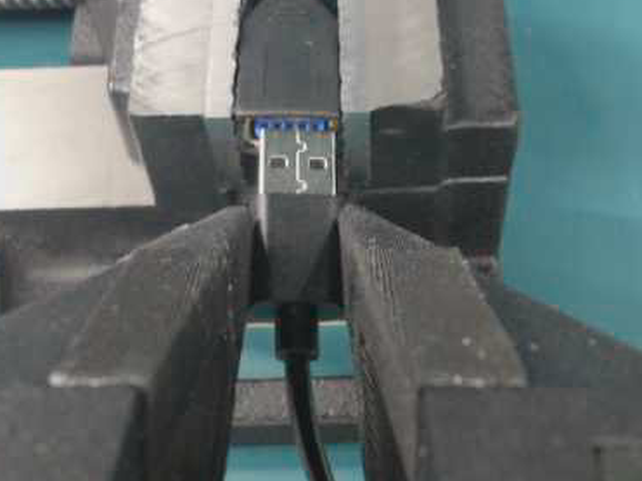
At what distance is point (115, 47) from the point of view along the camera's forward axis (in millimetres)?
188

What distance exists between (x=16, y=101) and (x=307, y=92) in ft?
0.206

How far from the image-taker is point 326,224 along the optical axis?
165 mm

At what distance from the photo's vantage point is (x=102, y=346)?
9.6 cm

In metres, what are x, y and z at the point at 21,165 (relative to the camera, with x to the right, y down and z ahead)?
(-0.053, -0.013, 0.199)

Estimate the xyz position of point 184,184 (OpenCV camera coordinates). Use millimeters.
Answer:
(-23, -9, 188)

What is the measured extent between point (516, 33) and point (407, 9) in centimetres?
7.9

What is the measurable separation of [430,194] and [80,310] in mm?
98

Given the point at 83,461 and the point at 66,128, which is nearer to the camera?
the point at 83,461

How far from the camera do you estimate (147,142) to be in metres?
0.179

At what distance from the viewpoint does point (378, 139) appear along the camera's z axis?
0.180m

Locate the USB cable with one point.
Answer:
[298,180]

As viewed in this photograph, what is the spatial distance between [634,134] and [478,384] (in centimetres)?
16.2

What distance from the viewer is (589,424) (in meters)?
0.084

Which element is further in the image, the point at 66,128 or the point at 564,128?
the point at 564,128

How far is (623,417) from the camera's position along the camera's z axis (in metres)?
0.086

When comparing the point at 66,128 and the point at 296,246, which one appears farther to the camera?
the point at 66,128

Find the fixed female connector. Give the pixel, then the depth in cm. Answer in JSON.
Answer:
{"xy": [291, 66], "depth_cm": 17.9}

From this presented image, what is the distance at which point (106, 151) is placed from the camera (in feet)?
0.657
